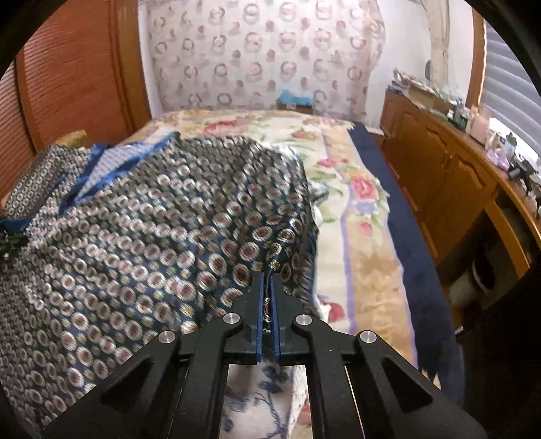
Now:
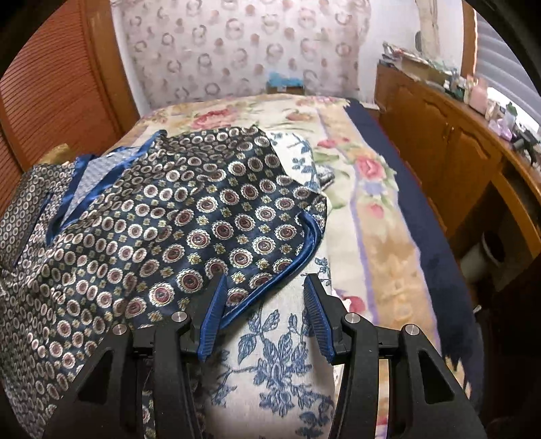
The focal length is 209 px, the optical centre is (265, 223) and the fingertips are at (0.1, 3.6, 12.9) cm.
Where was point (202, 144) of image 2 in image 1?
[210, 148]
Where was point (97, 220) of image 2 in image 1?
[112, 198]
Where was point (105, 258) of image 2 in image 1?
[117, 228]
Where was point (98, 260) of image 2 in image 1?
[110, 230]
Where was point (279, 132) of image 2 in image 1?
[277, 145]
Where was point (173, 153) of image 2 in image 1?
[185, 152]
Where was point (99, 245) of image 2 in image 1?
[112, 218]
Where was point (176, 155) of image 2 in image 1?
[187, 154]
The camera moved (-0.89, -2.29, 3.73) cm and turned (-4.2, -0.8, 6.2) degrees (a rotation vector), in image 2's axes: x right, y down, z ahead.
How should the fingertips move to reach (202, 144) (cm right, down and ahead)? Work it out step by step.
In image 1: (210, 148)
Lens distortion: small
With the camera's turn undone = (210, 148) rotated by (4.2, 0.8, -6.2) degrees = (203, 137)
Parallax in y = 137 - 144 = -7 px, too small to triangulate
Depth ≈ 24.1 cm
Right of the camera ≈ -7.9 cm
Down from the camera ≈ -10.0 cm
Offset = (right, down, depth) - fingertips = (-7.9, -10.0, 24.1) - (0.1, 3.6, 12.9) = (-8.0, -13.6, 11.2) cm
Is that point where the fingertips would close? no
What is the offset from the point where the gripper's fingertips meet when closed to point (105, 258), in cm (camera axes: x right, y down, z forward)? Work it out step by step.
In image 1: (117, 228)
Lens distortion: too large to triangulate
Depth ≈ 15.0 cm
Right of the camera ≈ -14.8 cm
Down from the camera ≈ 3.2 cm
Offset = (right, down, depth) - fingertips = (-14.8, 3.2, 15.0) - (0.1, 3.6, 12.9) = (-14.9, -0.4, 2.1) cm
Is that point where the fingertips would close? no
